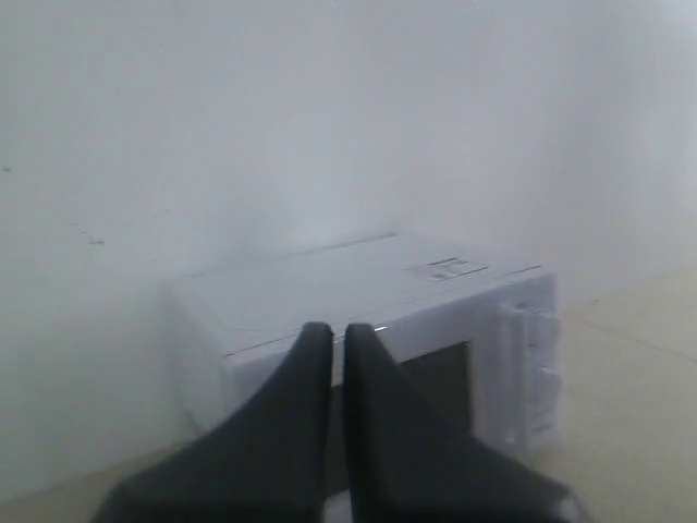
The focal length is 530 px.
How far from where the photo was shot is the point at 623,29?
1.04 m

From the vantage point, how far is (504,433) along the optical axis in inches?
25.69

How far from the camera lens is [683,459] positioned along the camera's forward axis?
2.176ft

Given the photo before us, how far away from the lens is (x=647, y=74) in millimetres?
1106

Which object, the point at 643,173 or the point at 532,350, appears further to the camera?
the point at 643,173

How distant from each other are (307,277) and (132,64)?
334mm

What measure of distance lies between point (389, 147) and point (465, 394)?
0.40 m

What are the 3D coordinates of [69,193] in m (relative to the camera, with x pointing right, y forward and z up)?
(-0.329, 0.642, 0.052)

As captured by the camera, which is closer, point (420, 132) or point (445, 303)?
point (445, 303)

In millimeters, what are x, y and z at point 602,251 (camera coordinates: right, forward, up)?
(551, 1160, -30)

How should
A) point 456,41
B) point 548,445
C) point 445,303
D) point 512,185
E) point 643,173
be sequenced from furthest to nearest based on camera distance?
point 643,173 > point 512,185 > point 456,41 > point 548,445 > point 445,303

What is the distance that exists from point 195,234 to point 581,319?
0.78m

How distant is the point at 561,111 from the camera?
101.0 cm

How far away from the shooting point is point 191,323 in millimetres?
605

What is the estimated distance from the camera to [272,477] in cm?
5.8

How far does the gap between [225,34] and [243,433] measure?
694mm

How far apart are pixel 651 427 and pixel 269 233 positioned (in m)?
0.59

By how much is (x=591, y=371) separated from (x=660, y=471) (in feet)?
0.81

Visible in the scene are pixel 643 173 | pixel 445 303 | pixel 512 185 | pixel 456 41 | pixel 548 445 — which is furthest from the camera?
pixel 643 173

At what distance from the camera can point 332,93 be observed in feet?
2.55

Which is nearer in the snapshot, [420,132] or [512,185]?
[420,132]

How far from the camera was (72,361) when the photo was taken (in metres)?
0.69

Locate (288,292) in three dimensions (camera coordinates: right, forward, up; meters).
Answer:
(-0.071, 0.649, -0.067)
